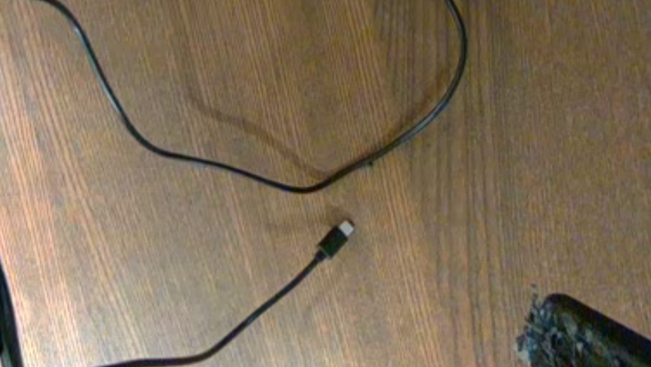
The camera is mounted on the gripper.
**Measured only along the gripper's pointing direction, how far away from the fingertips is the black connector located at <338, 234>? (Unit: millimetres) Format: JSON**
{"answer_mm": 180}

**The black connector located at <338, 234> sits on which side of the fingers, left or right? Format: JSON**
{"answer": "right"}

